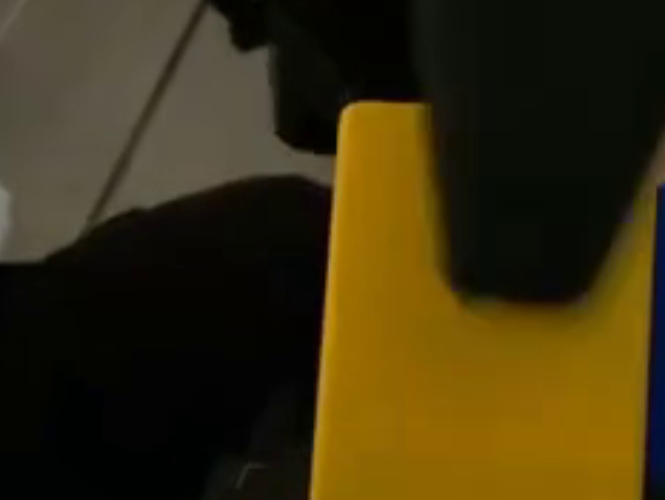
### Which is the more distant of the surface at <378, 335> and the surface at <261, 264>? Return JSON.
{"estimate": "surface at <261, 264>"}

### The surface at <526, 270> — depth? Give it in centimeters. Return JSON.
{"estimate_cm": 7.7}

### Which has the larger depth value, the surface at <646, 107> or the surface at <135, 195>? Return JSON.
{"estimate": "surface at <135, 195>"}

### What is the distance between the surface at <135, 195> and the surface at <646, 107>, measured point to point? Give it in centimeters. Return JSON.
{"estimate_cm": 241.8}

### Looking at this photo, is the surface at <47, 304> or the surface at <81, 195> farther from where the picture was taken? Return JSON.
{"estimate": "surface at <81, 195>"}

